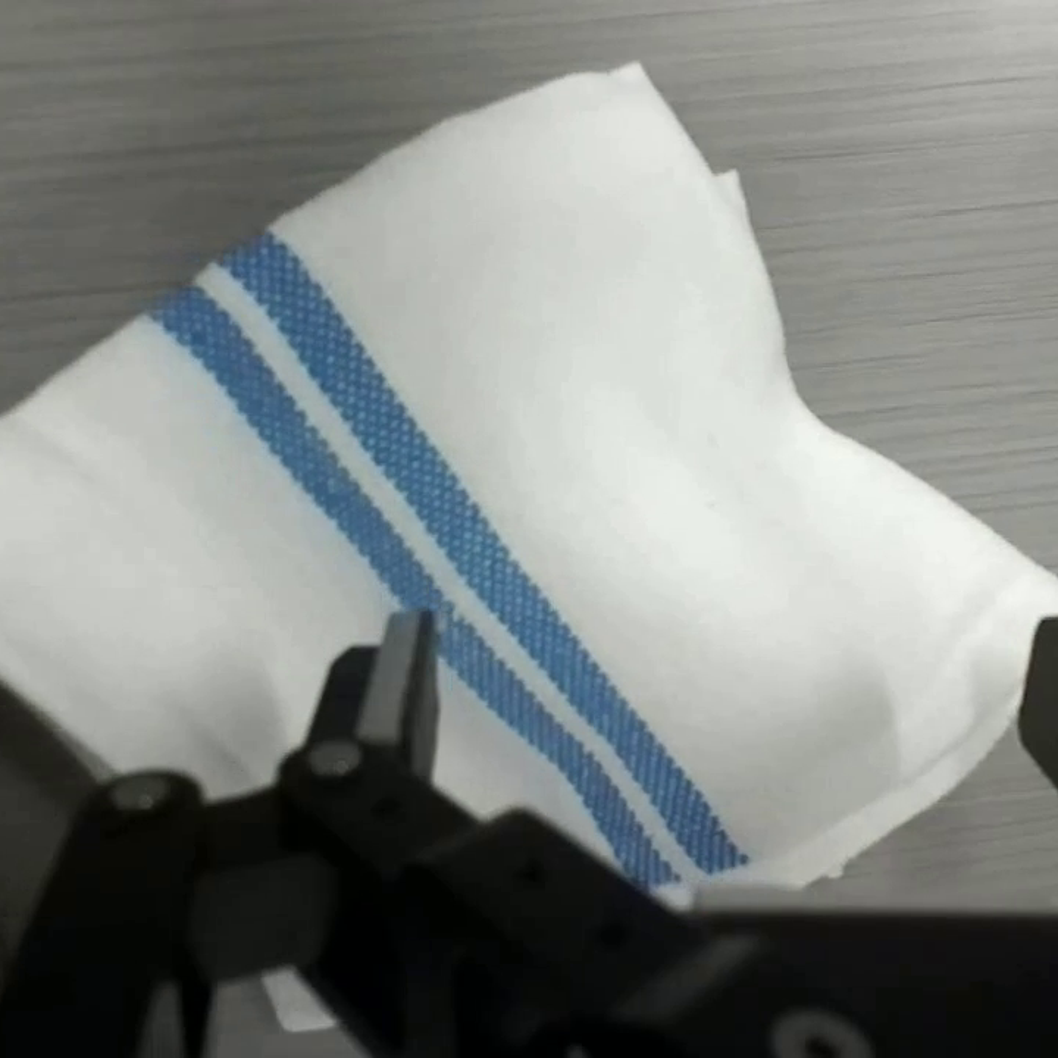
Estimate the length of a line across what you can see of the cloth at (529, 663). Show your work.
Actual span ≈ 14.2 cm
Opposite edges: (206, 269), (706, 879)
Span in pixels = sqrt((706 - 206)^2 + (879 - 269)^2) = 789 px
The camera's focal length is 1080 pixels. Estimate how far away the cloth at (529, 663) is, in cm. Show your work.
Distance = focal length * actual span / span in pixels = 1080 * 14.2 / 789 = 19.4 cm
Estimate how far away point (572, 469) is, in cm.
19.0
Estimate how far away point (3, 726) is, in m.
0.224
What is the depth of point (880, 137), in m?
0.213
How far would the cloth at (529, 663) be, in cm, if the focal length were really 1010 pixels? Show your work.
Distance = focal length * actual span / span in pixels = 1010 * 14.2 / 789 = 18.2 cm
